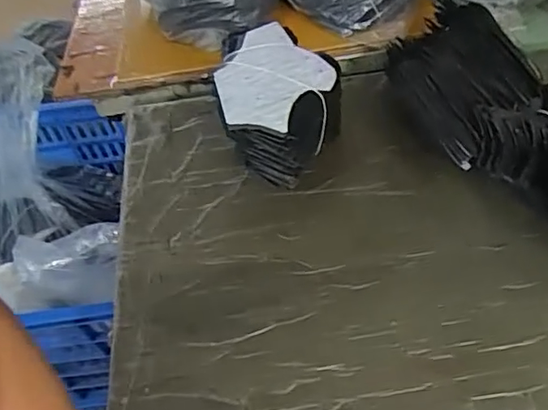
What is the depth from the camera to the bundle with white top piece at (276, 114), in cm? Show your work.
Edges: (276, 21), (276, 186)
Real size across the view ≈ 15.5 cm
Size in pixels = 186 - 21 = 165 px
Focal length ≈ 540 px
Distance = focal length * real size / size in pixels = 540 * 15.5 / 165 = 50.7 cm
